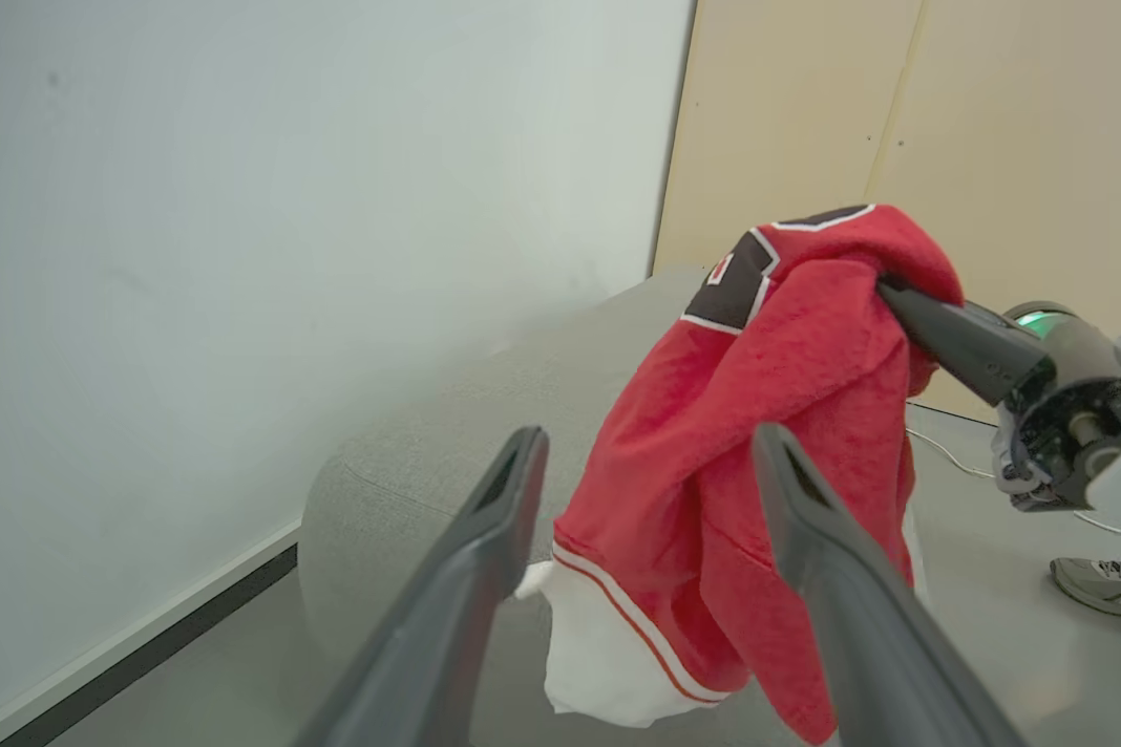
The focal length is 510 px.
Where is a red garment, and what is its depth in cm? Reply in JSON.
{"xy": [784, 349], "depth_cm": 17.5}
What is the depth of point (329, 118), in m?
0.57
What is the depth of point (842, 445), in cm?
17.7
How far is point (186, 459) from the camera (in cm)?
53.4
